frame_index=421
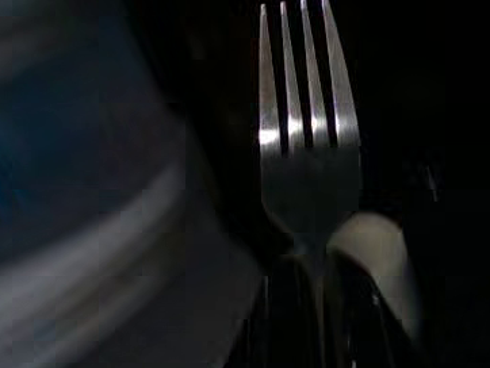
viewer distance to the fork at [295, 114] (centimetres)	12.2
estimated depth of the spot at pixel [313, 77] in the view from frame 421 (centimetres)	12.5
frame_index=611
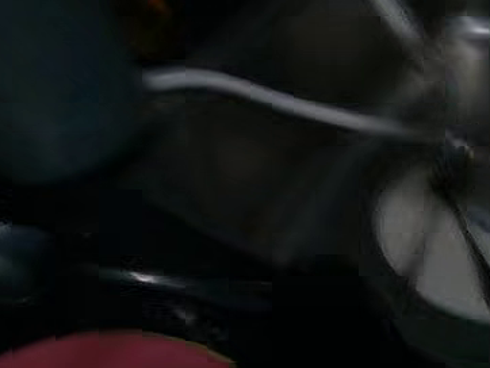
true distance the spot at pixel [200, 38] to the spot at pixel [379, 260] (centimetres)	22.2
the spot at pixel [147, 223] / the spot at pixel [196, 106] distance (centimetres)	10.4
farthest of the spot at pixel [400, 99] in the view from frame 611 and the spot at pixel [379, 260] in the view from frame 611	spot at pixel [400, 99] in the view from frame 611
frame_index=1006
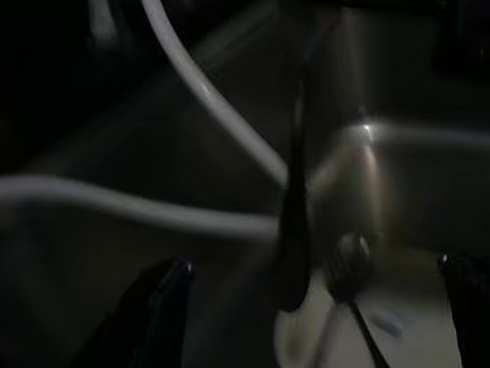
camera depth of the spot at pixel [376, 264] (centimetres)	48.1
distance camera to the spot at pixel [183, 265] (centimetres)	10.5
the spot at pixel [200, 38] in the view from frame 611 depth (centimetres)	36.6
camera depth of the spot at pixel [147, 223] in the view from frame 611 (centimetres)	27.2
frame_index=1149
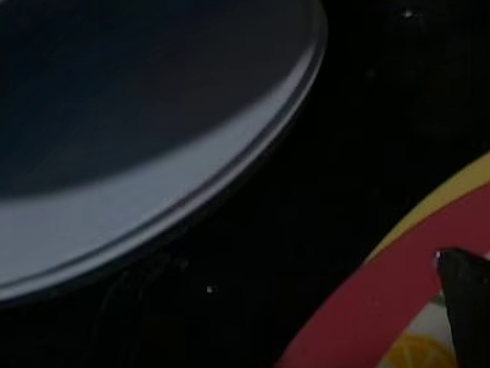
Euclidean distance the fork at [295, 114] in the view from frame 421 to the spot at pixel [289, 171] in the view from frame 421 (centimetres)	1.4
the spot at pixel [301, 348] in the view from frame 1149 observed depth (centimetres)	10.7
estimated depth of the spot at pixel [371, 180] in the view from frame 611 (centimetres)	48.5
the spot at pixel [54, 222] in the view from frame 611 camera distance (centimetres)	28.3
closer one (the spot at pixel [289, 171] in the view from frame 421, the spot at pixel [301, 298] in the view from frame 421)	spot at pixel [301, 298] in the view from frame 421
